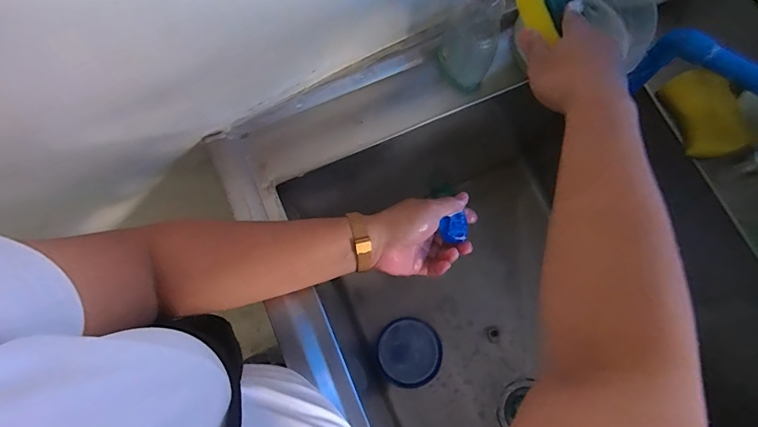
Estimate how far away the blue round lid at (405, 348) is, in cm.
78.6
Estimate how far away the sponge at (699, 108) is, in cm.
48.1
